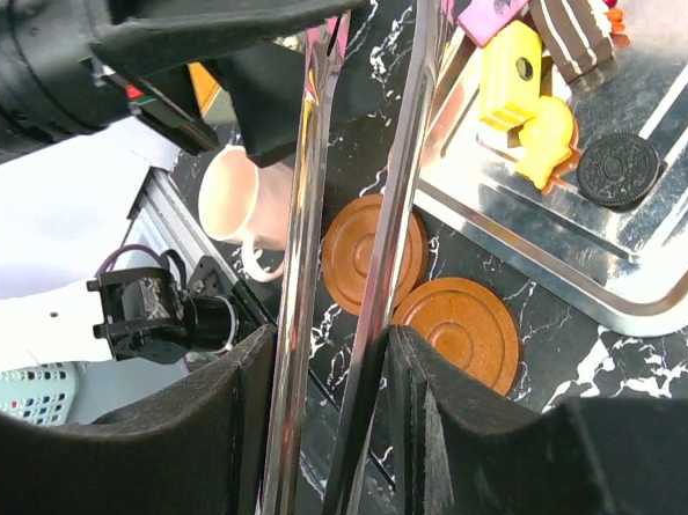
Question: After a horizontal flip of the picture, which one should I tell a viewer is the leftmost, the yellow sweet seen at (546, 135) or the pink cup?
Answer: The yellow sweet

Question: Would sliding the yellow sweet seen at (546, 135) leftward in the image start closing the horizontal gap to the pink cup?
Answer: Yes

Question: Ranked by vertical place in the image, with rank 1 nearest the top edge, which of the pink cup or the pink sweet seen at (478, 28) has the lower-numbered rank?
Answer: The pink sweet

